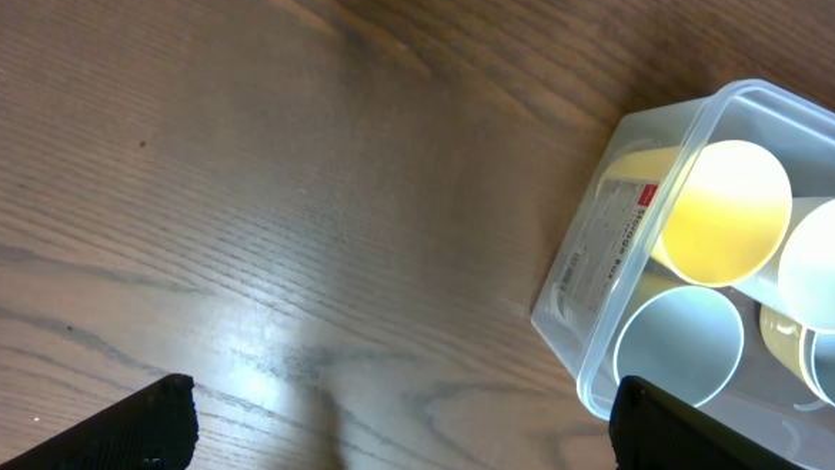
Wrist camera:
[request] Where does the white cup seen at (801, 285) sit, left or right, with respect to the gripper?
[reply] right
[request] Along the tool's pointing axis, how far past the tip is the white cup seen at (801, 285)? In meters, please. Number only.
[reply] 0.145
